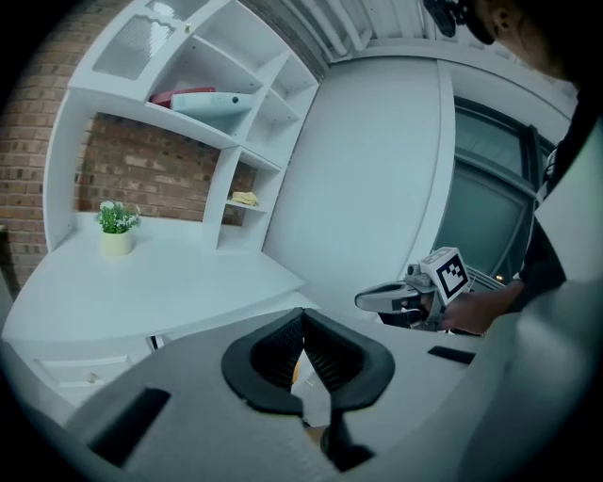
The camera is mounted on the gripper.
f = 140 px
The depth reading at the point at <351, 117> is 84.2 cm.
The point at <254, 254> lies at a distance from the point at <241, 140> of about 57.5 cm.
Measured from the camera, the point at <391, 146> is 70.8 cm away.
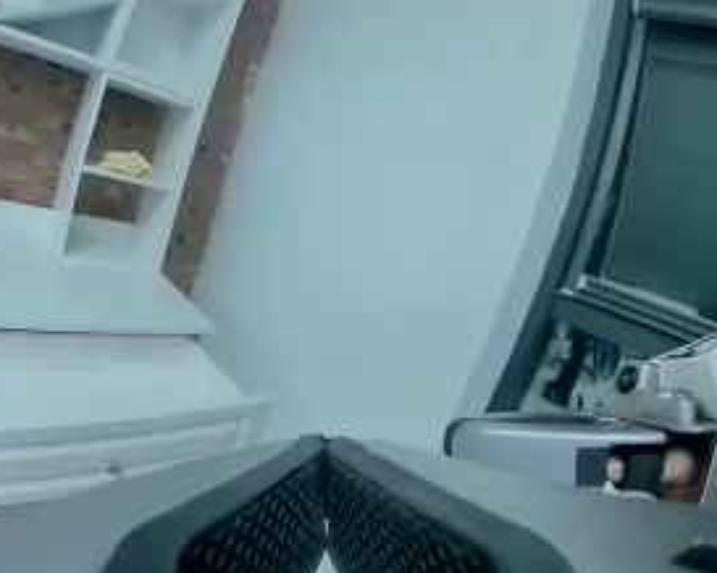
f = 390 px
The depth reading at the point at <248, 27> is 126.4 cm.
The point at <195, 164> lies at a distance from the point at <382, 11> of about 84.1 cm.
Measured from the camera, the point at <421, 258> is 92.3 cm away.
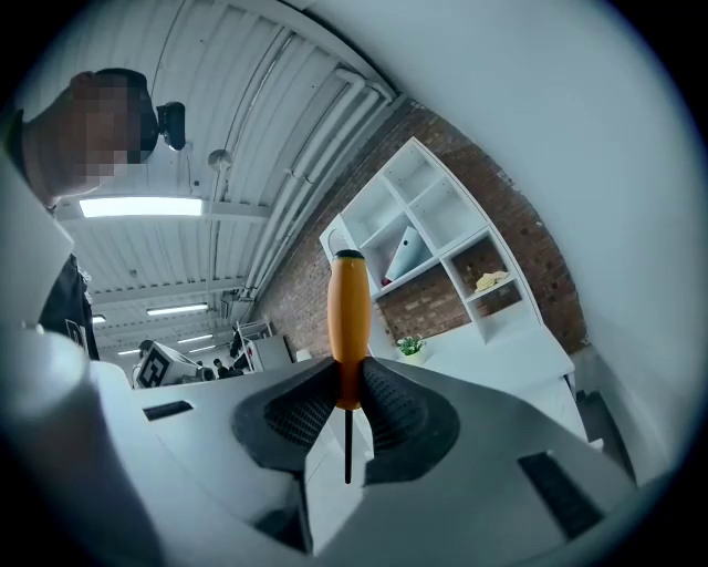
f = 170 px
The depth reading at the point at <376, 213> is 127.9 cm.
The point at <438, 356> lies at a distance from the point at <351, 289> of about 102.7 cm.
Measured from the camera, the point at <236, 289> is 342.2 cm away.
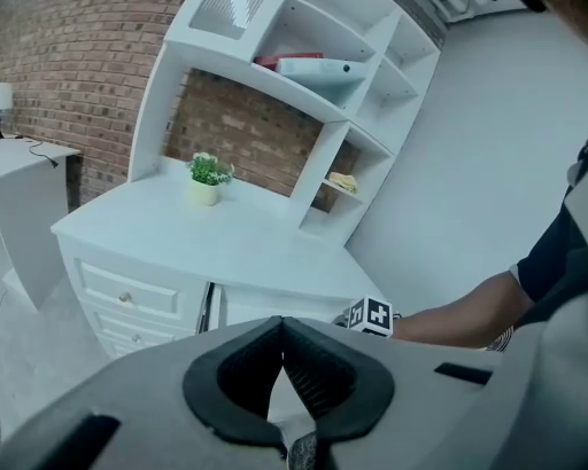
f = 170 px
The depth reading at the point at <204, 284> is 35.0 cm.
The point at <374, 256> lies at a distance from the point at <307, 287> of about 75.9 cm.
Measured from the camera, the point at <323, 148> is 71.5 cm away.
